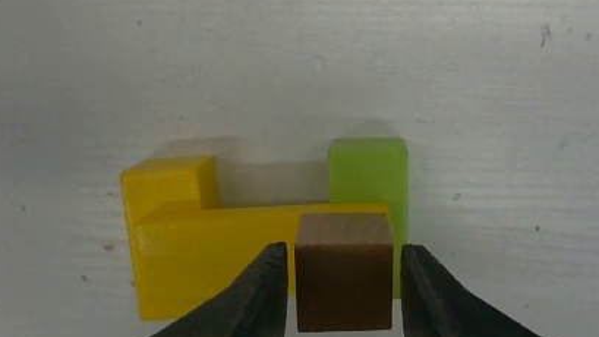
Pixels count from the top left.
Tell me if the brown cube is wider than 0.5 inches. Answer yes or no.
Yes
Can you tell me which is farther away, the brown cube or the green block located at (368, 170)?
The green block
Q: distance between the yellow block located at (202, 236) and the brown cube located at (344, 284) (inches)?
~2.0 inches
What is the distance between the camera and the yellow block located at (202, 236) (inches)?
~6.7 inches
